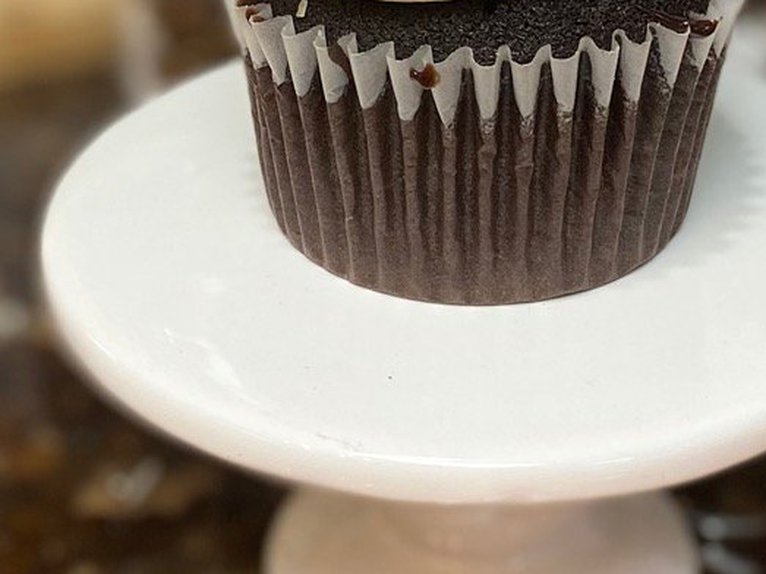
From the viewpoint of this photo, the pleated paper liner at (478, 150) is 42 cm away.
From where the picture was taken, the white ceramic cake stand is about 41 cm away.
